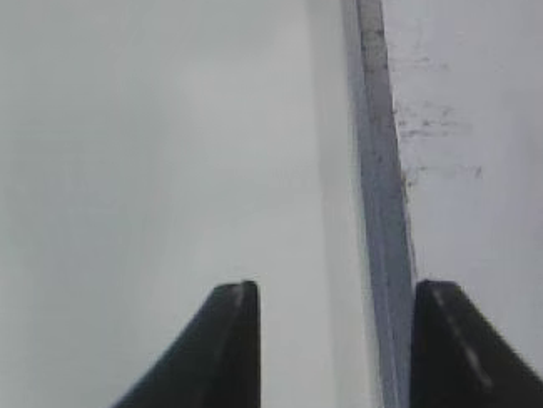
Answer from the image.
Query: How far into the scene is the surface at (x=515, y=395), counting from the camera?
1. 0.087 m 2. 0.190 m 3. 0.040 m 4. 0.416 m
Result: 1
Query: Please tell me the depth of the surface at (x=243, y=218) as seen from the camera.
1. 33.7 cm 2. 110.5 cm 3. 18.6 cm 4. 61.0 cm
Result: 1
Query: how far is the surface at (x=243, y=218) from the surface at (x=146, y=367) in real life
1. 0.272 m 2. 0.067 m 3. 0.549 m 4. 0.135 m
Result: 2
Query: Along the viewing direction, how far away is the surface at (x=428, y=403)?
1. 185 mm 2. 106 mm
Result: 2
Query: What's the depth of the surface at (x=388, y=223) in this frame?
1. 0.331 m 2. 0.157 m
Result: 1
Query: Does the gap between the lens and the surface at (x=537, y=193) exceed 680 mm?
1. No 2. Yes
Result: 1
